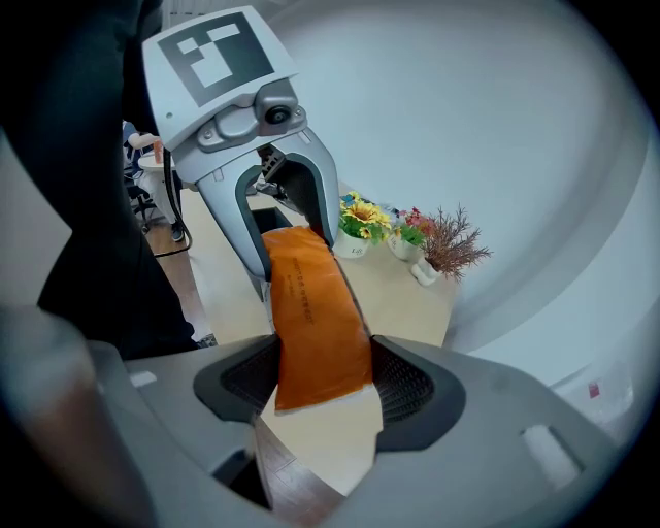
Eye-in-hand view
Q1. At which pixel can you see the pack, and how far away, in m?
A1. 315,325, 0.092 m

